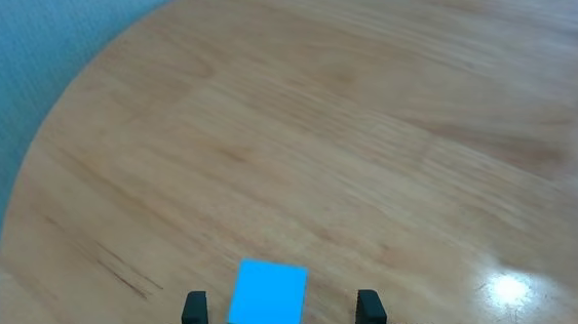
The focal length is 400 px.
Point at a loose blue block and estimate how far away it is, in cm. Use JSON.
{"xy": [269, 304], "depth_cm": 16.9}
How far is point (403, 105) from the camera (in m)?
0.283
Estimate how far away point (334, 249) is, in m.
0.217
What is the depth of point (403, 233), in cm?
22.1
